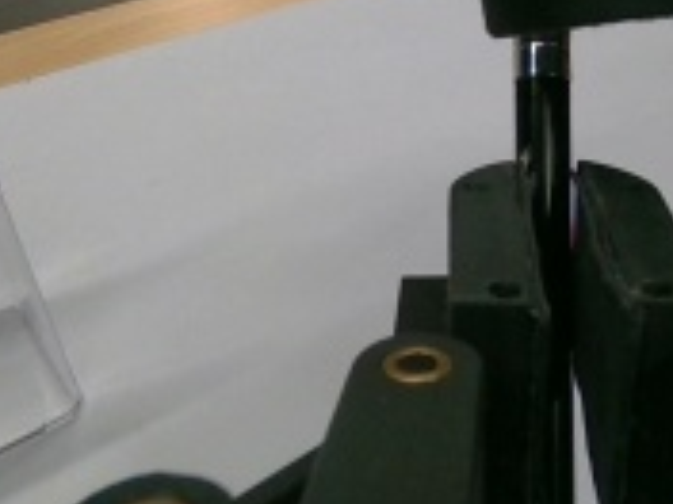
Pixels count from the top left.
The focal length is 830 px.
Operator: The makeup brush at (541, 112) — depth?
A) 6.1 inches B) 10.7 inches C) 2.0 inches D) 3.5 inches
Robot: D
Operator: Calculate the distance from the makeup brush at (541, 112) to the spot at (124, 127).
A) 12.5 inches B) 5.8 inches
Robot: A
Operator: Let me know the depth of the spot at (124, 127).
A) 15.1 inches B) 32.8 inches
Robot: A
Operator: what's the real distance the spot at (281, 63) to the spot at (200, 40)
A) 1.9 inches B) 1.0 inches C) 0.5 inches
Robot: A
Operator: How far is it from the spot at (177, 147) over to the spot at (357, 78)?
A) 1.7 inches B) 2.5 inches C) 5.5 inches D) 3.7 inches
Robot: D
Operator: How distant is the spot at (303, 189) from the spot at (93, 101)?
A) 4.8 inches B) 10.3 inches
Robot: A
